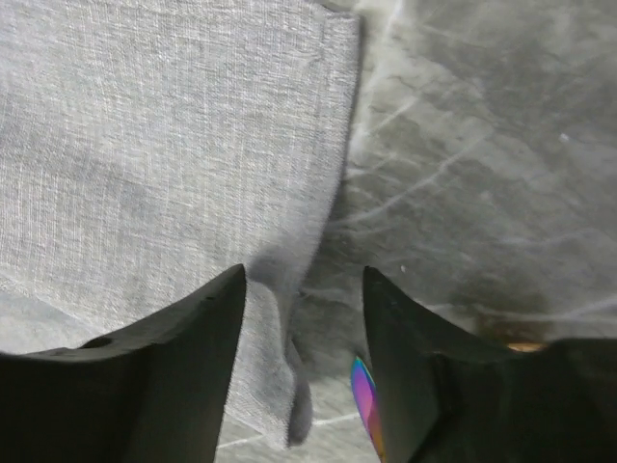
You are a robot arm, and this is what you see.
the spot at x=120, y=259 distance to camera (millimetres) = 173
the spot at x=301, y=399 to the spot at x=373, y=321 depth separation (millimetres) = 60
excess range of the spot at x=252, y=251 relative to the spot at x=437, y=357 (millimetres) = 93
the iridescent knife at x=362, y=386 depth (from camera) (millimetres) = 187
